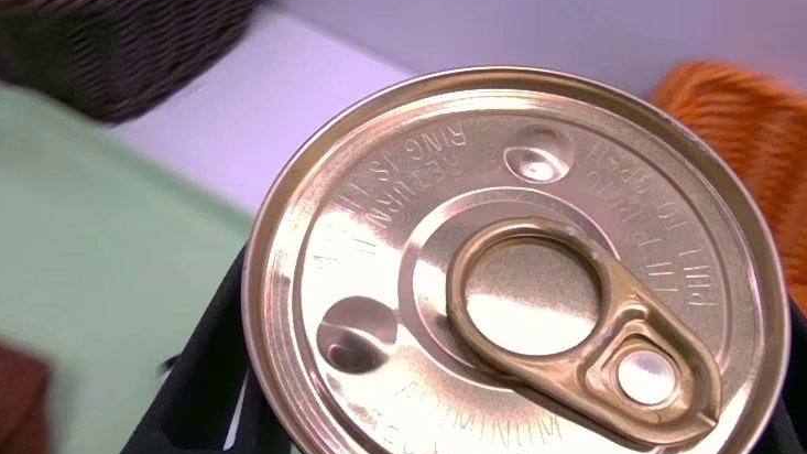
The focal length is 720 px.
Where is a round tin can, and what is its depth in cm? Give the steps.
Position in the image: (514, 291)
Endpoints: (250, 353), (779, 269)
Apparent size = √((779 - 250)² + (353 - 269)²) = 536 px
Actual size ≈ 6.7 cm
Depth = focal length × actual size / apparent size = 720 × 6.7 / 536 = 9.0 cm
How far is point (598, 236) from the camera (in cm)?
9.3
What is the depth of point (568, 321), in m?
0.087
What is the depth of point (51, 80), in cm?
32.1
